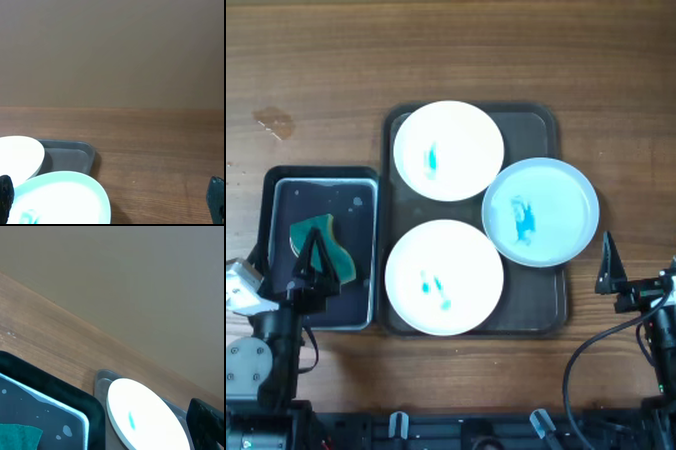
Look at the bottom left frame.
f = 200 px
Give the lateral move that would center the gripper on the basin located at column 43, row 381. Reply in plain English.
Should be 6.4cm to the left.
in gripper frame, up/down to the sponge located at column 11, row 436? Reply in plain English.
11.3cm down.
Is the white plate located at column 142, row 412 within a radius of 60cm around the gripper fingertips?
Yes.
Looking at the image, how far left or right of the fingertips is the sponge located at column 11, row 436? Reply in plain English.
About 7.8cm to the left.
